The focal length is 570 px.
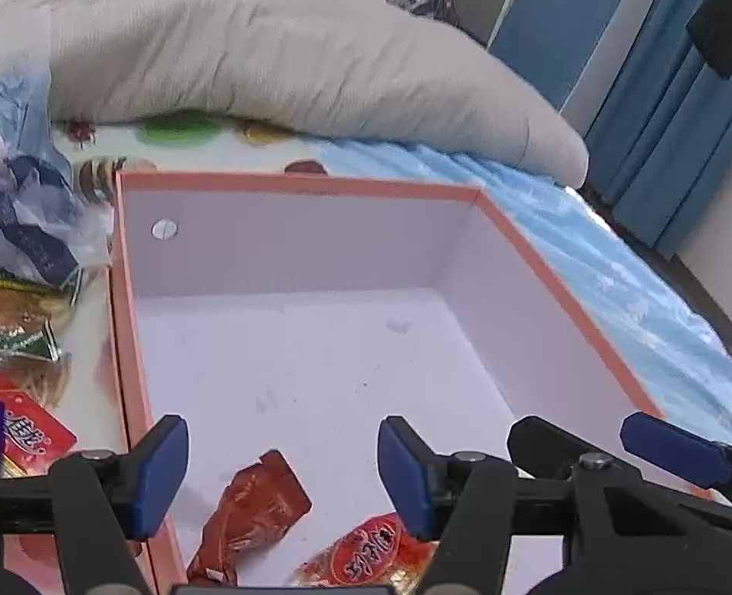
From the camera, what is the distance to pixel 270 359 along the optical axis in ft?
1.37

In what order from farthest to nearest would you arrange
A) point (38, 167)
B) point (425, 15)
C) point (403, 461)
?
point (425, 15) > point (38, 167) > point (403, 461)

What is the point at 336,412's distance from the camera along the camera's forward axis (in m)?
0.40

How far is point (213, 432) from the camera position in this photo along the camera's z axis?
0.35 meters

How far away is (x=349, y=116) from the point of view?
0.68 m

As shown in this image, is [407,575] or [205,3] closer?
[407,575]

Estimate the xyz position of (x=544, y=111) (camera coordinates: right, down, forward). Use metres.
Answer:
(0.287, -0.288, 0.842)

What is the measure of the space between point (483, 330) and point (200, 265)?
0.787ft

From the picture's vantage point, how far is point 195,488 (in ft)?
1.05

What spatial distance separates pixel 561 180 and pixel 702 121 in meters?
1.42

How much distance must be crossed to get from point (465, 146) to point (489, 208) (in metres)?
0.32

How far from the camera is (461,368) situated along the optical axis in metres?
0.47

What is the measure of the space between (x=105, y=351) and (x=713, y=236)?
2.24m

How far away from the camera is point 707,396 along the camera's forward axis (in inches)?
22.74

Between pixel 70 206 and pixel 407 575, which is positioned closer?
pixel 407 575

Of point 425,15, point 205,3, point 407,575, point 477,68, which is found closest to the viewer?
point 407,575

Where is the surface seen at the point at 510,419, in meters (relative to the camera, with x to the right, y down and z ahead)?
(0.119, 0.098, 0.448)

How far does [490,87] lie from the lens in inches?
30.25

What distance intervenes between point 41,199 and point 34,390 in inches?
6.30

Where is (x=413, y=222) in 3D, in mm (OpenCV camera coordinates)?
(40, -61, 473)

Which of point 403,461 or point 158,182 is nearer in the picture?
point 403,461

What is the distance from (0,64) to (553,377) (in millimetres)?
583

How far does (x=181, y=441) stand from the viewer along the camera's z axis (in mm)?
122
